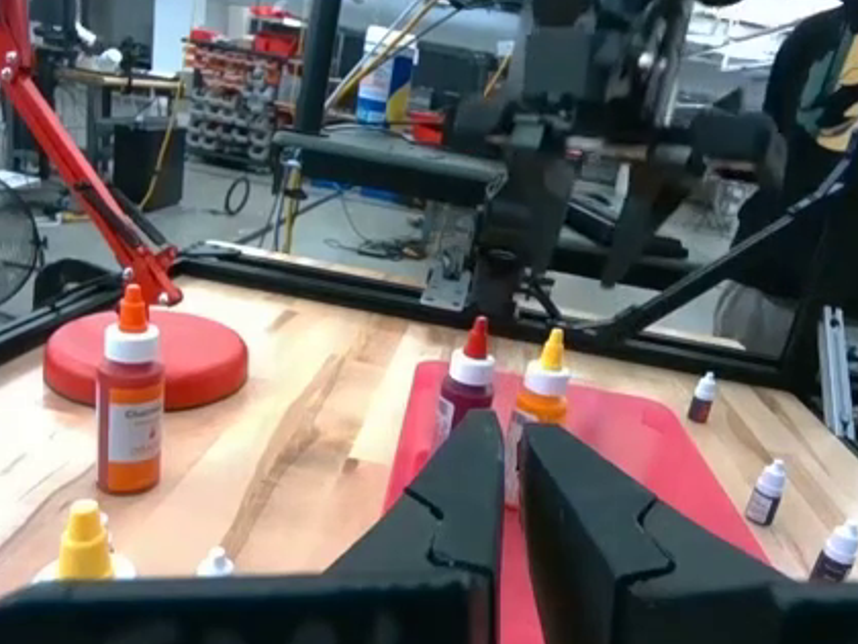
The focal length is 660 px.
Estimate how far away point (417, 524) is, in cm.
6.7
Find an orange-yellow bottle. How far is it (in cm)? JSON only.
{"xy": [540, 403], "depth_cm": 42.4}
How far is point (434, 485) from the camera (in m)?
0.07
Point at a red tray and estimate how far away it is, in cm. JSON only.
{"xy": [626, 424], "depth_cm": 52.8}
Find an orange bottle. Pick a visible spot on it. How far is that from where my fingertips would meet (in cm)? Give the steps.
Where the fingertips would meet: at (518, 443), depth ~ 11.0 cm
Orange bottle: at (131, 373), depth ~ 35.8 cm
Ahead = object depth - fingertip depth = 35.8 - 11.0 = 24.8 cm
Right of the fingertips ~ -18.7 cm
Down from the fingertips ~ 0.6 cm
Straight-line distance = sqrt(ahead**2 + right**2 + down**2) = sqrt(24.8**2 + (-18.7)**2 + 0.6**2) = 31.1 cm
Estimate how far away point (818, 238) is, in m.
0.72
